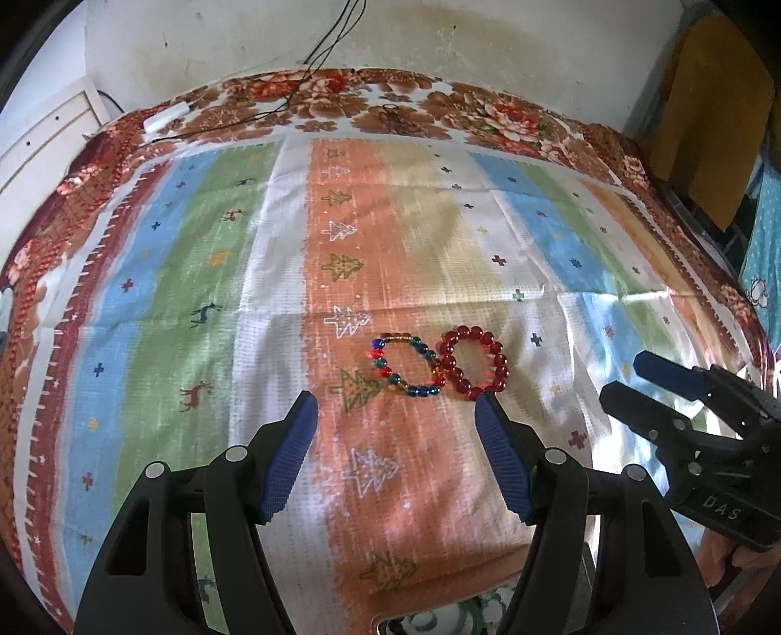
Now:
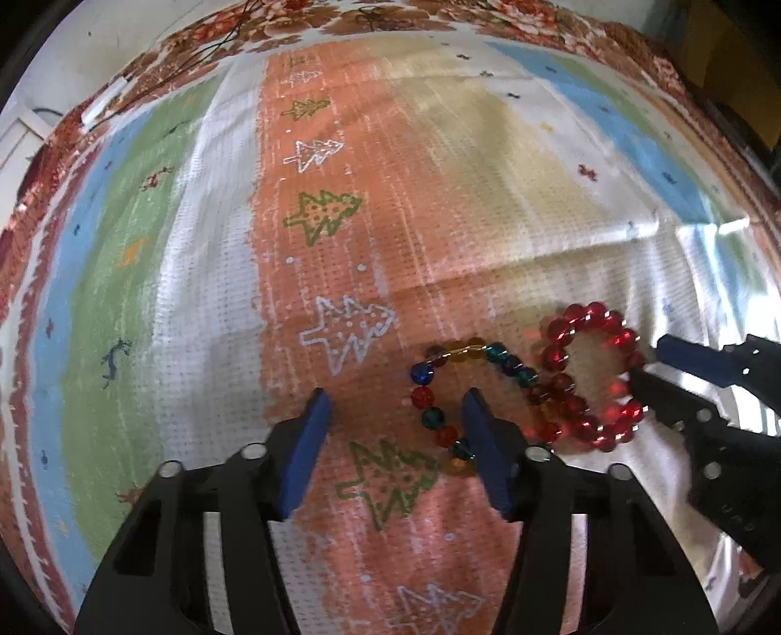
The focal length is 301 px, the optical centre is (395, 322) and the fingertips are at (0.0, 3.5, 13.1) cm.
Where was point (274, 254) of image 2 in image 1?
[314, 282]
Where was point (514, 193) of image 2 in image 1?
[443, 270]
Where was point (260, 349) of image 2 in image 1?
[302, 322]
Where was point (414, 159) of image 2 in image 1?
[394, 245]
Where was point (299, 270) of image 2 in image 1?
[327, 292]
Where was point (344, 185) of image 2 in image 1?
[355, 254]
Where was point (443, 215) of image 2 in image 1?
[402, 277]
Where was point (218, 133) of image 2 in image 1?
[279, 198]
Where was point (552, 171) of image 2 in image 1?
[473, 258]
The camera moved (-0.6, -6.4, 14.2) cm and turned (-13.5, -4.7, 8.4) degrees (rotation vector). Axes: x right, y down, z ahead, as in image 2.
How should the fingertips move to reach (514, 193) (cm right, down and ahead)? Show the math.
Same point in image 1: (443, 270)
Lens distortion: too large to triangulate
Estimated depth ≈ 15.7 cm
Right of the camera ≈ 7.0 cm
Down from the camera ≈ -7.7 cm
Offset = (right, down, depth) - fingertips = (7.0, -7.7, 15.7) - (0.0, 3.5, 13.1) = (7.0, -11.2, 2.6) cm
Would the fingertips close on that exact spot? no
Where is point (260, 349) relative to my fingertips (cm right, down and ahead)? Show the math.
Same point in image 1: (302, 322)
Lens distortion: small
Without the rotation = (302, 322) rotated by (13.5, 4.7, -8.4) degrees = (322, 263)
Shift in y = 263 - 349 = -86 px
Pixels from centre = 263 - 322 = -59 px
Depth = (focal length * move down - pixels from centre * move ahead) / shift = (301 * (-6.4) - (-59) * 14.2) / (-86) = (-1926.4 - (-837.8)) / (-86) = -1088.6 / (-86) = 12.7 cm
Right of the camera ≈ -6.2 cm
Down from the camera ≈ 1.2 cm
Offset = (right, down, depth) - fingertips = (-6.2, 1.2, 12.7) - (0.0, 3.5, 13.1) = (-6.2, -2.3, -0.4) cm
Would the fingertips close on that exact spot? no
